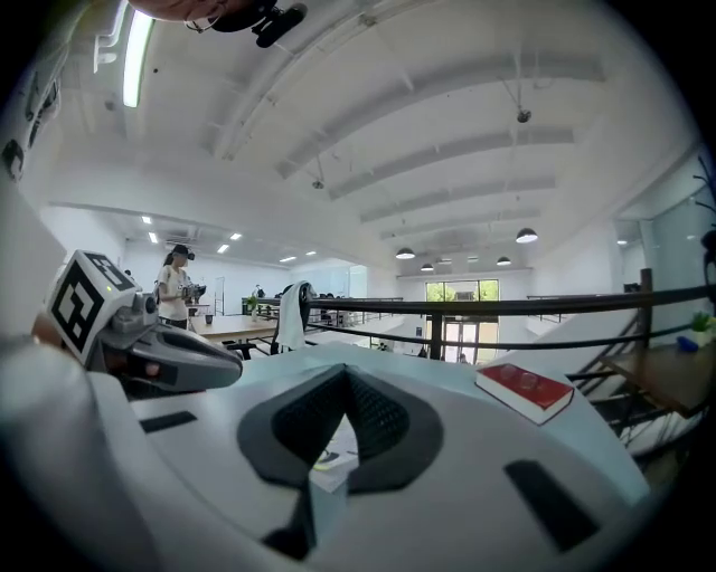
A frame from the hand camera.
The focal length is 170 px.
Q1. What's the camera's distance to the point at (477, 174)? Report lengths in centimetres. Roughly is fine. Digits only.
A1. 300

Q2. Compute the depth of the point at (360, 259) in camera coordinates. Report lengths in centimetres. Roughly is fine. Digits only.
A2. 536

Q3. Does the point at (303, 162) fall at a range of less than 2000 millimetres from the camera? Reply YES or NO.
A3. NO

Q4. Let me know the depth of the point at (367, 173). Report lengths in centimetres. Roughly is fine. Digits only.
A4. 347

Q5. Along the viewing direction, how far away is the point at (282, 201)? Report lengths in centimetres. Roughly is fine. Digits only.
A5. 336

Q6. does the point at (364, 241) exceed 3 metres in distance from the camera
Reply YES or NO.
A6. YES

